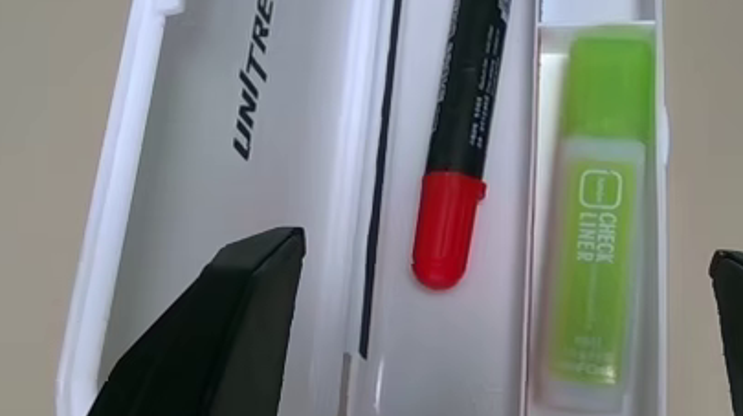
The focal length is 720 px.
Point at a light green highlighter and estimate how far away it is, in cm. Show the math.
Location: (604, 138)
Opposite edges: (581, 410), (618, 29)
Span in the image = sqrt((618 - 581)**2 + (410 - 29)**2) = 383 px
True span ~ 11.6 cm
Distance = focal length * true span / span in the image = 720 * 11.6 / 383 = 21.8 cm
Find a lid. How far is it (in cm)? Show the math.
Location: (609, 87)
Opposite edges: (566, 80), (654, 85)
Span in the image = sqrt((654 - 566)**2 + (85 - 80)**2) = 88 px
True span ~ 2.6 cm
Distance = focal length * true span / span in the image = 720 * 2.6 / 88 = 21.3 cm
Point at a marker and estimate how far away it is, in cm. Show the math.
Location: (450, 189)
Opposite edges: (438, 96), (493, 104)
Span in the image = sqrt((493 - 438)**2 + (104 - 96)**2) = 56 px
True span ~ 1.7 cm
Distance = focal length * true span / span in the image = 720 * 1.7 / 56 = 21.9 cm
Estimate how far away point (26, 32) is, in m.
0.26
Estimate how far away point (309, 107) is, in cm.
20.3
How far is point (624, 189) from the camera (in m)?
0.21
